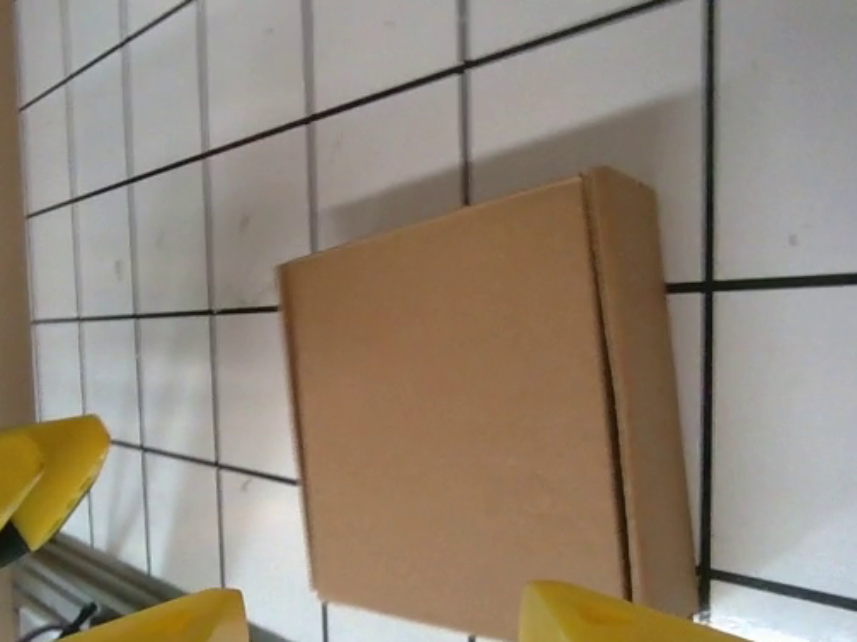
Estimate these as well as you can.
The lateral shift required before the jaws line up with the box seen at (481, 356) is 3.7cm right.
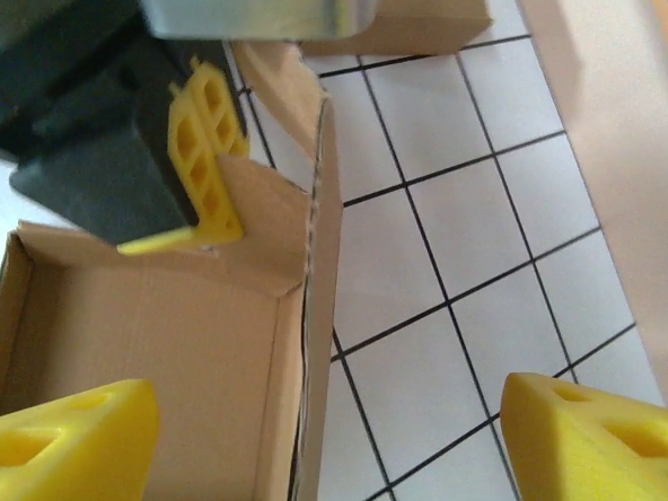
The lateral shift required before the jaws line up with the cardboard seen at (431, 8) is 8.1cm right.
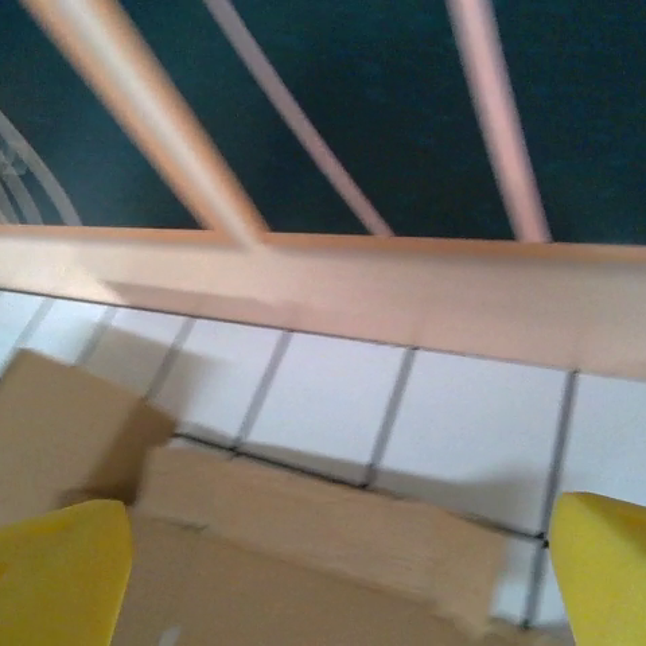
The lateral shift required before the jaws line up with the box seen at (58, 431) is 18.9cm left.
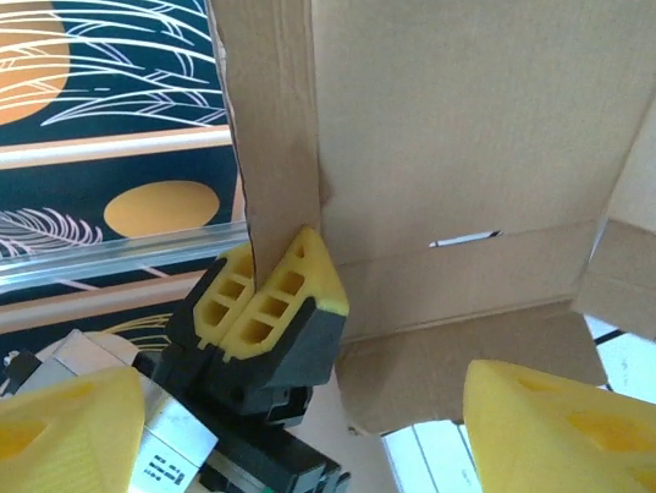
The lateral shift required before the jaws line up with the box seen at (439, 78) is 5.6cm right.
